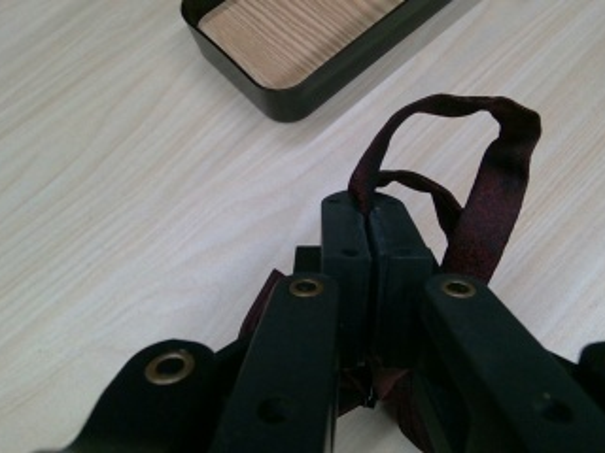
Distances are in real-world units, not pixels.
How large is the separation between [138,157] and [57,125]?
0.060 m

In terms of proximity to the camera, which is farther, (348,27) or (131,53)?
(131,53)

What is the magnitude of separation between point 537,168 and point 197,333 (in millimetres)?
199

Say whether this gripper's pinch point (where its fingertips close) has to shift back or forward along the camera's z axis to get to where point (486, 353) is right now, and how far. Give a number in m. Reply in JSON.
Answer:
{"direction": "back", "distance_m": 0.052}

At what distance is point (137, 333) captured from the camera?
0.691ft

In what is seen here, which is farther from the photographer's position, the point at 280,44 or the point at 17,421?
the point at 280,44

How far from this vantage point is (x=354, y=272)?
0.085 metres

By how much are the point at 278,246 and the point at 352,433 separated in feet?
0.316

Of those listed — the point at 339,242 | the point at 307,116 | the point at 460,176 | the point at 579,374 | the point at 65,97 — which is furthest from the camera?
the point at 65,97

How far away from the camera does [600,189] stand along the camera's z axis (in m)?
0.207

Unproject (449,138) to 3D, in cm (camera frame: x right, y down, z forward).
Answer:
(8.3, -5.0, 22.7)

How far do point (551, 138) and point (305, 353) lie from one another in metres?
0.222

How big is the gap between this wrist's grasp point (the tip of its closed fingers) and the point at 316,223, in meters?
0.109

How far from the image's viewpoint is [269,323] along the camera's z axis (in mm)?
67

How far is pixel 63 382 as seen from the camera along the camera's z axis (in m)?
0.207

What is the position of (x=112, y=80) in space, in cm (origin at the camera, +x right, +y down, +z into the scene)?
(-12.0, -9.3, 26.7)

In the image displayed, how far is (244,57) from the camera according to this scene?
0.251 meters

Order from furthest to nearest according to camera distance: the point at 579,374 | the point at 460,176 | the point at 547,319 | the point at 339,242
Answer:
1. the point at 460,176
2. the point at 547,319
3. the point at 339,242
4. the point at 579,374

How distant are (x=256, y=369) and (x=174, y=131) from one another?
0.712ft

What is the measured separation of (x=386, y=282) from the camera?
8.4cm

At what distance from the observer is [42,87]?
10.68 inches

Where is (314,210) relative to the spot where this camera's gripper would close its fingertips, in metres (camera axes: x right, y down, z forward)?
(-0.011, -0.011, 0.111)

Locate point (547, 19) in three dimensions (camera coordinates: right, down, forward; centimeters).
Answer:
(15.4, -13.1, 24.6)

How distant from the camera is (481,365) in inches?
2.21

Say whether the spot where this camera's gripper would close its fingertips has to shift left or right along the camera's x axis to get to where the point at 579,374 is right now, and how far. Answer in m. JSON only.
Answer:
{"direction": "right", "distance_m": 0.024}

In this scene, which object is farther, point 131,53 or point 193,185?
point 131,53
